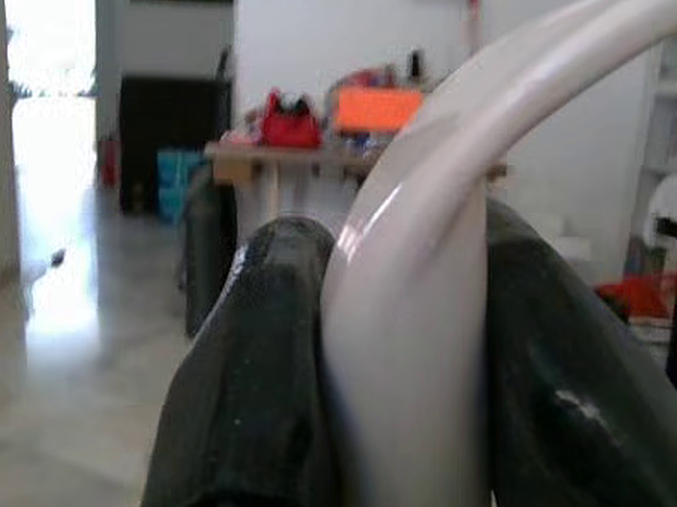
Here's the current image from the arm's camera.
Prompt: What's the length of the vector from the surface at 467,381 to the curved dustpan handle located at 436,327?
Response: around 0.7 cm

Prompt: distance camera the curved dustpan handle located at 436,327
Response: around 6.5 cm

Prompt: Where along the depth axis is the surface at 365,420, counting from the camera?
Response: around 6.7 cm

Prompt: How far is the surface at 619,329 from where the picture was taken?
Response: around 6.6 cm

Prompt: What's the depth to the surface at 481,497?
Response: around 7.0 cm

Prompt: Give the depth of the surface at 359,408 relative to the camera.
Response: around 6.7 cm

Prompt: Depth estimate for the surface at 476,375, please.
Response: around 6.8 cm

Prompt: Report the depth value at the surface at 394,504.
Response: around 6.8 cm

